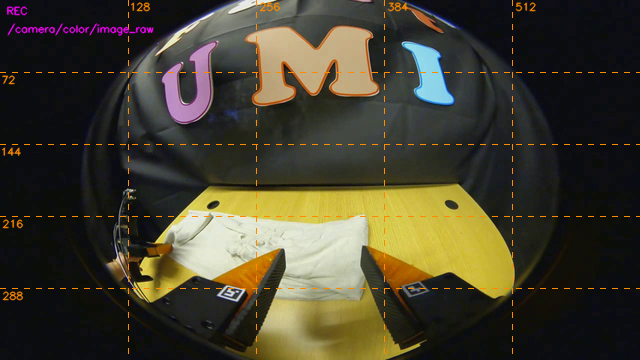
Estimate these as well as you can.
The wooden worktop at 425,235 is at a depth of 33.9 cm.
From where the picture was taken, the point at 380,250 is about 33.0 cm away.
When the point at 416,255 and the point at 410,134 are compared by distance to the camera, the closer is the point at 416,255.
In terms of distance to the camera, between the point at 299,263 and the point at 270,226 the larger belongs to the point at 270,226.
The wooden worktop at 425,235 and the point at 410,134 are 34.7 cm apart.
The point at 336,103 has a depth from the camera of 41.0 cm.
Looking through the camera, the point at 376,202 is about 49.3 cm away.
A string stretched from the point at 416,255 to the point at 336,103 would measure 50.4 cm.
